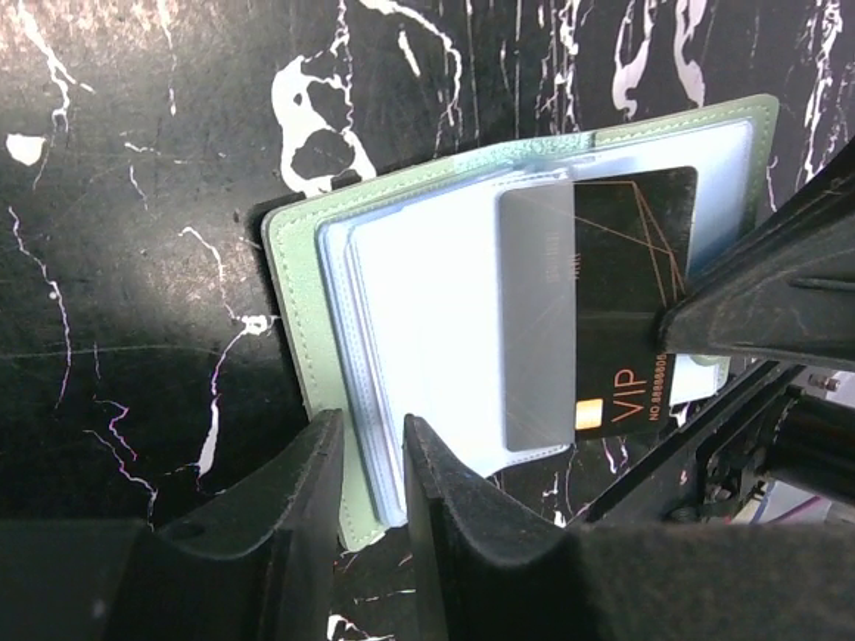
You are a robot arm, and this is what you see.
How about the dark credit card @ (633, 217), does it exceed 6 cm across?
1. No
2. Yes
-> 1.
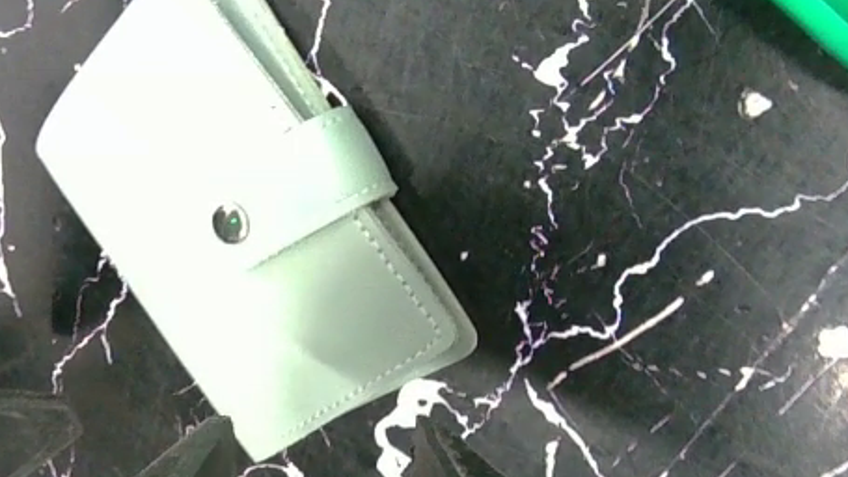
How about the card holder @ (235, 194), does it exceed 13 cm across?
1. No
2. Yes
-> 1.
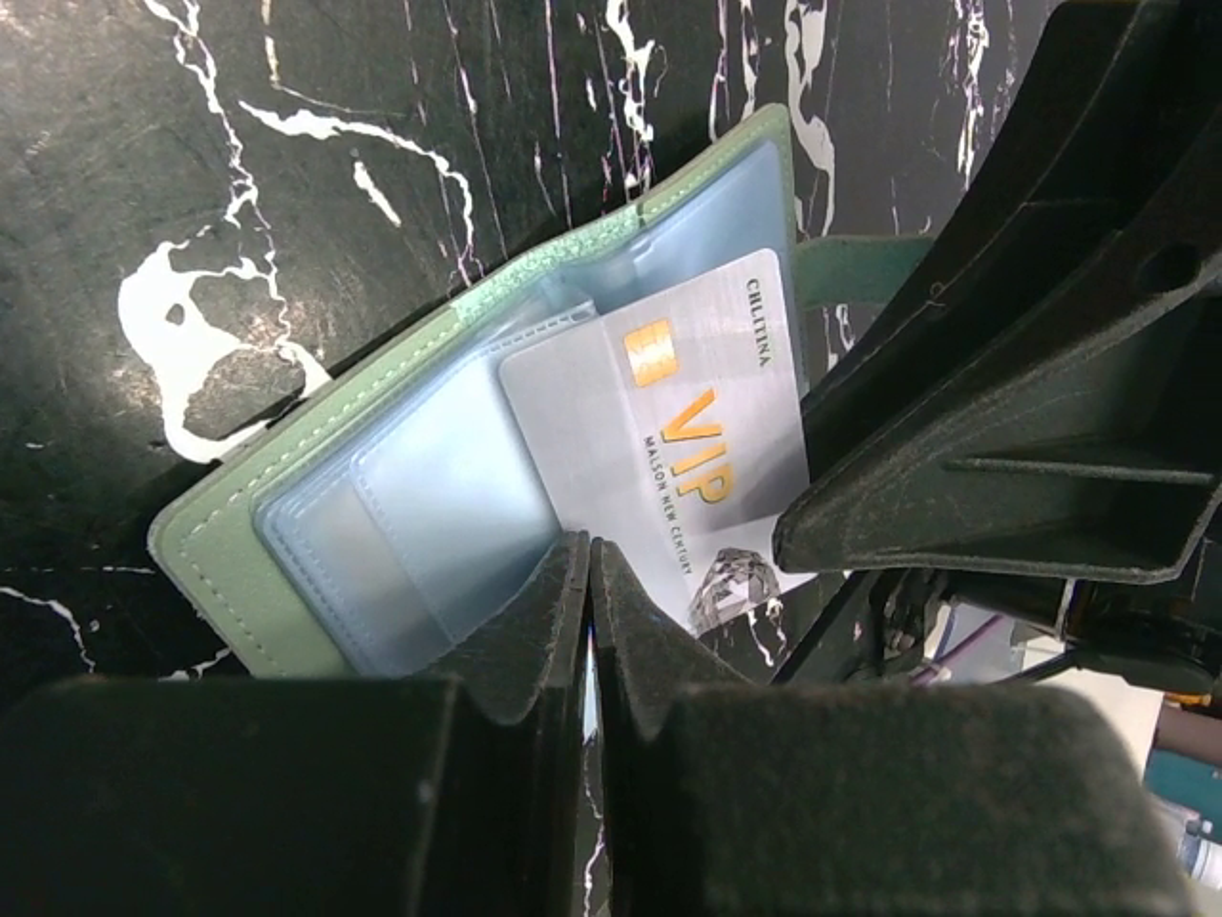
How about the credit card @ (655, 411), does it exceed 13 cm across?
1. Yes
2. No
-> 2.
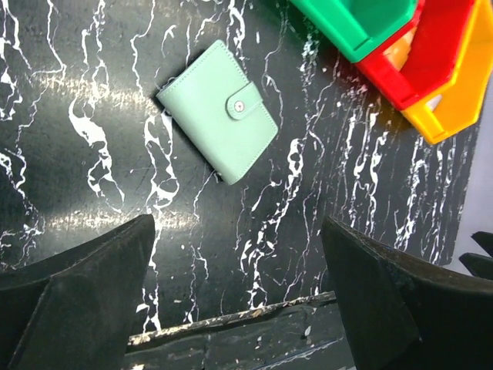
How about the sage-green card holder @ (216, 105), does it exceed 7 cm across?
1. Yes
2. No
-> 1.
